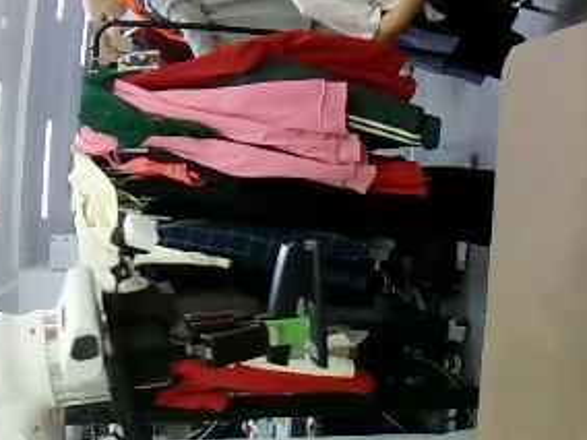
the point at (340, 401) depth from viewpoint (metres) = 2.115
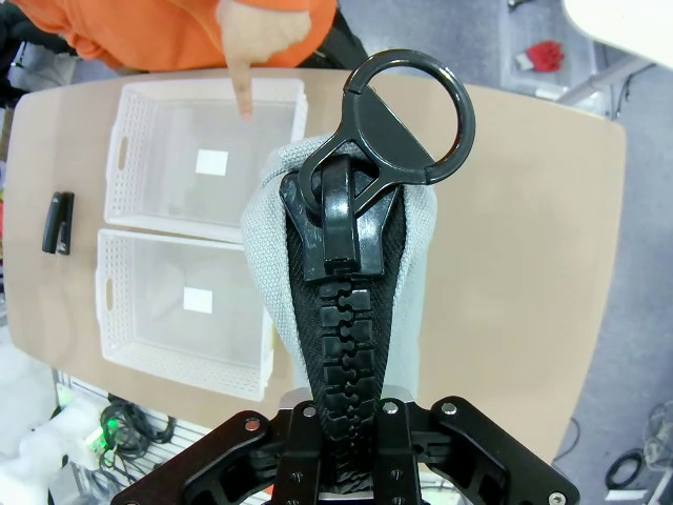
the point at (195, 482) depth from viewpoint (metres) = 0.078
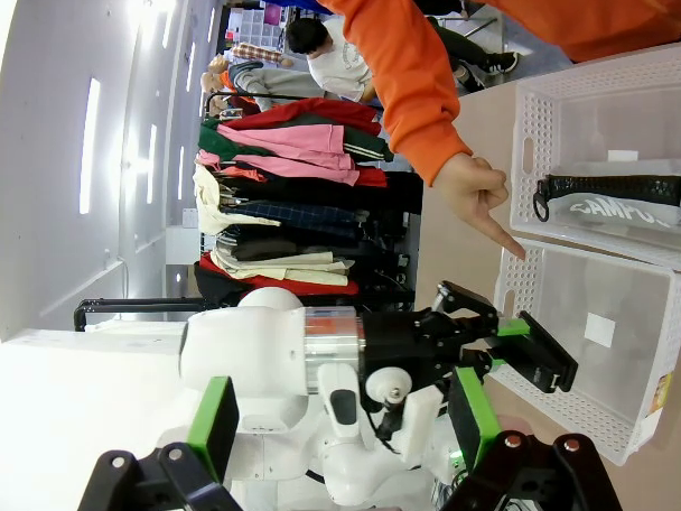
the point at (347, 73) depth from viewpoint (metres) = 1.909
